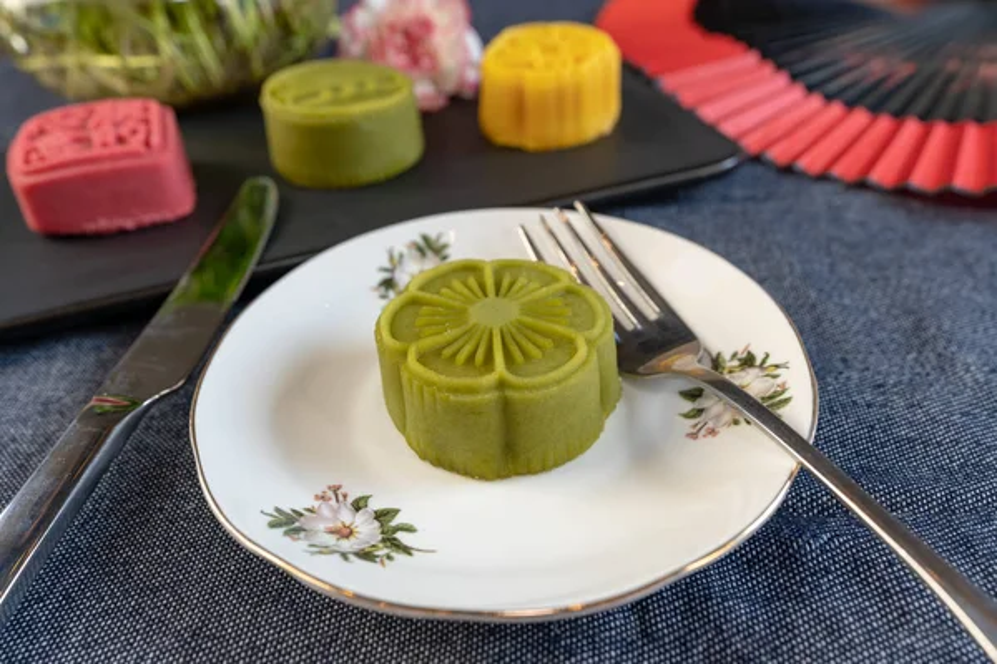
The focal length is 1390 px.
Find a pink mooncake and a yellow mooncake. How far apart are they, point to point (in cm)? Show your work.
Pink mooncake: pixel (100, 168), depth ≈ 44.6 cm
Yellow mooncake: pixel (549, 87), depth ≈ 48.4 cm
Difference across the image ≈ 14.9 cm
Depth difference = 48.4 − 44.6 = 3.8 cm
Straight-line distance = √(difference across the image² + depth difference²) = √(14.9² + 3.8²) = 15.4 cm
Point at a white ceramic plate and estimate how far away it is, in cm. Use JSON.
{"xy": [461, 523], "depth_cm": 32.6}
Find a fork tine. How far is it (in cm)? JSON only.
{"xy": [625, 263], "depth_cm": 38.9}
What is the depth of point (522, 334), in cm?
34.4
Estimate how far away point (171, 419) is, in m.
0.38
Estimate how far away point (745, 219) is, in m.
0.46
